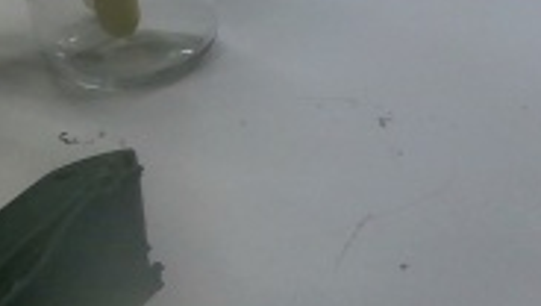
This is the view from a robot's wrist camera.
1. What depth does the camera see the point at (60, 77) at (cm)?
32
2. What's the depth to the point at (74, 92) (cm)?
32
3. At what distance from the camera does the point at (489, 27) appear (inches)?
13
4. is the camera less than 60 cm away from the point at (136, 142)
Yes
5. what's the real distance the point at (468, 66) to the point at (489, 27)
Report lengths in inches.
2
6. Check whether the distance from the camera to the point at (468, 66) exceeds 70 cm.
No
